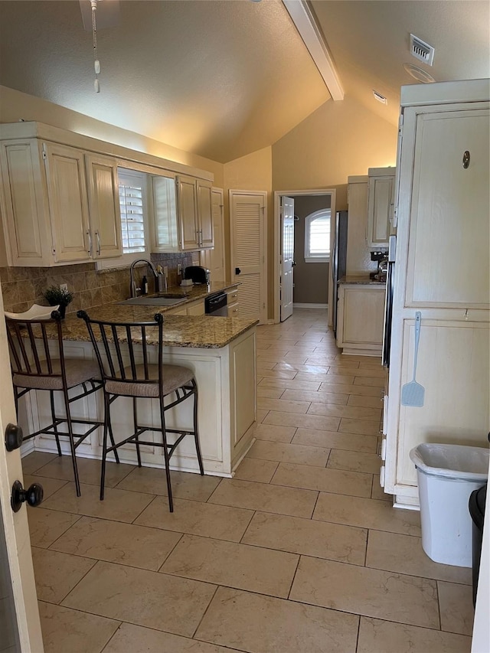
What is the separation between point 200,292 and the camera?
502cm

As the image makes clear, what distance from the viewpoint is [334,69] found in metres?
5.37

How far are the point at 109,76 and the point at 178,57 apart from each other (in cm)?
61

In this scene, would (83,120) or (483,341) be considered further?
(83,120)

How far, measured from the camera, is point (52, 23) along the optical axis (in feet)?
8.83

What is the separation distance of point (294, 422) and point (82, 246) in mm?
2128

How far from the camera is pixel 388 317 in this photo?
2.57m

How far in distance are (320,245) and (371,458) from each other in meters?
6.89

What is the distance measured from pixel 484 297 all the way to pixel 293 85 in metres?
4.12

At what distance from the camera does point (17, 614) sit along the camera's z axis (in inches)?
43.9

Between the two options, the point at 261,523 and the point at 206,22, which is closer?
the point at 261,523

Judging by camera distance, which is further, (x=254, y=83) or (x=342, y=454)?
(x=254, y=83)

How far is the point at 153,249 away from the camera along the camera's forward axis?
4879 millimetres

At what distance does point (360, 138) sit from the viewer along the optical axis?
671 centimetres

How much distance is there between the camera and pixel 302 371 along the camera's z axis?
5160mm

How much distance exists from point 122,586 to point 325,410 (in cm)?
236

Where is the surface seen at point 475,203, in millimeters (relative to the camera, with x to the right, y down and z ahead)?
(1089, -584, 2203)

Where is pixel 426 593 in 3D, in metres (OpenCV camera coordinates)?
(0.78, 1.14, 1.99)

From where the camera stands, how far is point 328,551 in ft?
7.42

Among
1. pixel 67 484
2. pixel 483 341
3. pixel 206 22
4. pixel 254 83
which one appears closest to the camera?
pixel 483 341

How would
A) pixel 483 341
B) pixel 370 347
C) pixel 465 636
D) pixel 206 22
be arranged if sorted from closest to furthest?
pixel 465 636, pixel 483 341, pixel 206 22, pixel 370 347

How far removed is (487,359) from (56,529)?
2395mm

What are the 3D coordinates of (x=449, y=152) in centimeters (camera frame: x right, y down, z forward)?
(96, -82, 220)
